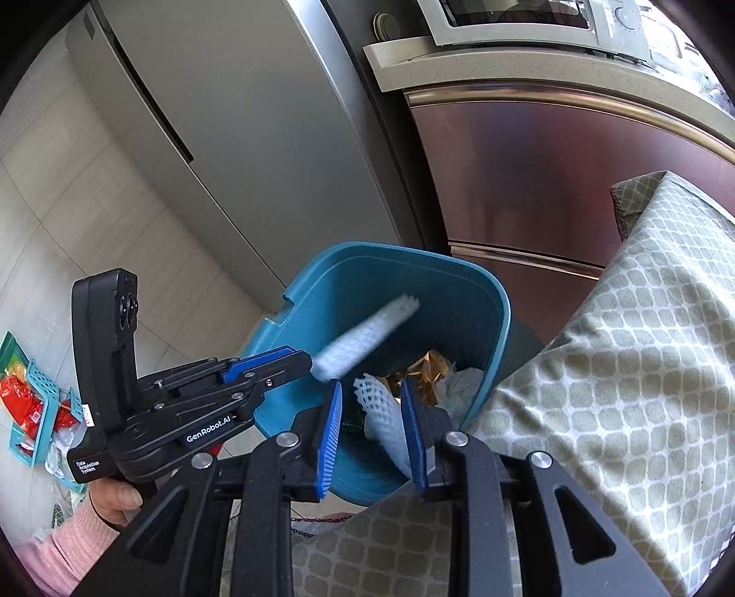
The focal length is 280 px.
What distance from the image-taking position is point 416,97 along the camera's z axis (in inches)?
12.69

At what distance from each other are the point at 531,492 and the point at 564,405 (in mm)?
41

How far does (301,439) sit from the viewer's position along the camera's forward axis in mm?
81

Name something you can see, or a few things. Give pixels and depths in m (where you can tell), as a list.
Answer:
- green patterned cloth (619, 367)
- teal basket (48, 417)
- teal trash bin (500, 312): 0.180 m
- brown cabinet (551, 183): 0.331 m
- grey fridge (229, 137): 0.420 m

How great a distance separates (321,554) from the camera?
0.083m

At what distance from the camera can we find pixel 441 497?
2.63 inches

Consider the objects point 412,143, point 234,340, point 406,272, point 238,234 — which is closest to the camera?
point 406,272

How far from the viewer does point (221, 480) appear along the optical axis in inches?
2.50

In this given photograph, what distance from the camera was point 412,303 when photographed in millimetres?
271

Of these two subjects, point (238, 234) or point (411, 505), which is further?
point (238, 234)

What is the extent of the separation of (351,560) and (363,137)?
0.446 metres

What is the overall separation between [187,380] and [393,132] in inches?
17.65

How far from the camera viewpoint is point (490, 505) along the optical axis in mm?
52

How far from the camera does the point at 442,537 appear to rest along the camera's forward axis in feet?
0.243

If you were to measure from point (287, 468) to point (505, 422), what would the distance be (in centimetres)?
7.7

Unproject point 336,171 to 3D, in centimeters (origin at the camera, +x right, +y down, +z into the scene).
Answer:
(-5.3, -23.9, 41.0)

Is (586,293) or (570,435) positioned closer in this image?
(570,435)

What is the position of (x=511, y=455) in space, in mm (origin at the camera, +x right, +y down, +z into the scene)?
(50, 48, 82)
